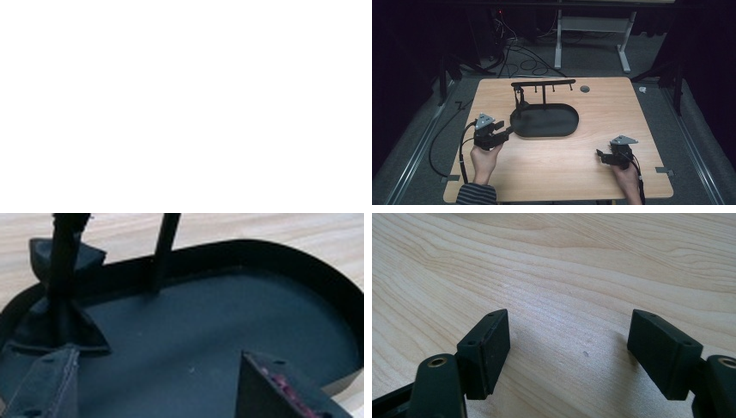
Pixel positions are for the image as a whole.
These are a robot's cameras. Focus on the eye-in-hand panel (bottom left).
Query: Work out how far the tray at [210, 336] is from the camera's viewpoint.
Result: ~12.8 in
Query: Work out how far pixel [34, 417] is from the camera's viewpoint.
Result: ~2.7 in
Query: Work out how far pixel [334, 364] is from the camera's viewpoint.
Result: ~13.2 in
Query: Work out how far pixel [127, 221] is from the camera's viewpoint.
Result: ~16.7 in
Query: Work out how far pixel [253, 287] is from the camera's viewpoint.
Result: ~15.2 in
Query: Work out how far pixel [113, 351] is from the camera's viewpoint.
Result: ~11.4 in
